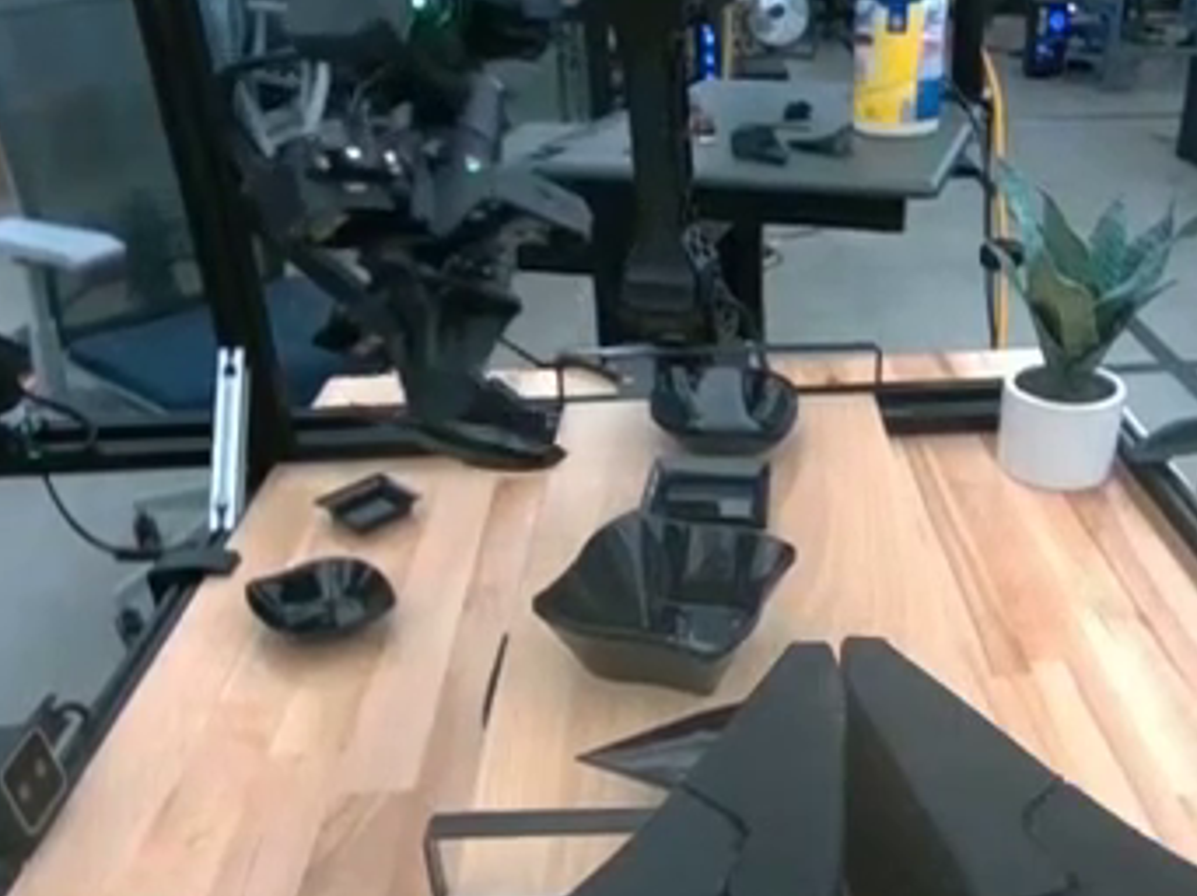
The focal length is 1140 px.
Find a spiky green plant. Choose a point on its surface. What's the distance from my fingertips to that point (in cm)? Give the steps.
Where the fingertips would meet: at (840, 687), depth ≈ 10.9 cm
Spiky green plant: at (1086, 281), depth ≈ 82.6 cm
Ahead = object depth - fingertip depth = 82.6 - 10.9 = 71.7 cm
Right of the fingertips ≈ 25.0 cm
Down from the fingertips ≈ -17.4 cm
Distance = sqrt(ahead^2 + right^2 + down^2) = sqrt(71.7^2 + 25.0^2 + (-17.4)^2) = 77.9 cm
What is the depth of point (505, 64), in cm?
58.3
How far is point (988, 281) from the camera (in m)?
1.56
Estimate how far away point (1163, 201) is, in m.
4.66
